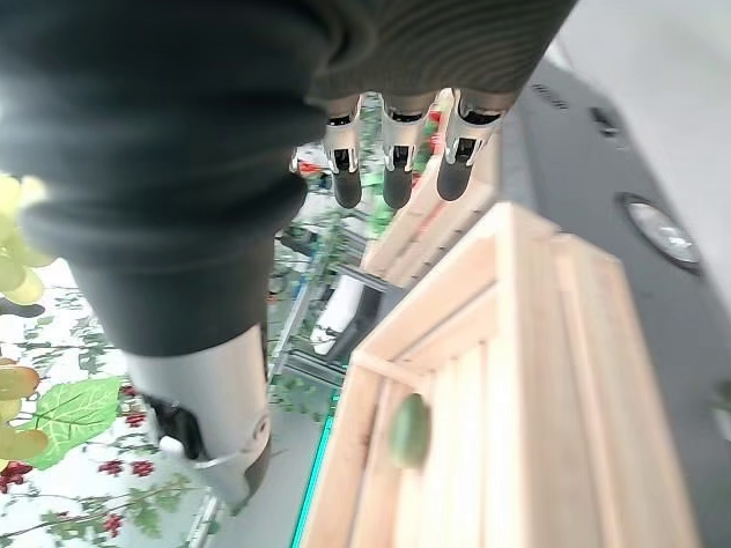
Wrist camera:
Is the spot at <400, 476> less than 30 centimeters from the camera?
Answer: no
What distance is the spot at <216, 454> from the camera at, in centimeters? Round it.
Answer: around 7 centimeters
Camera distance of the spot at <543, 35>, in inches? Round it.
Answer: around 3 inches
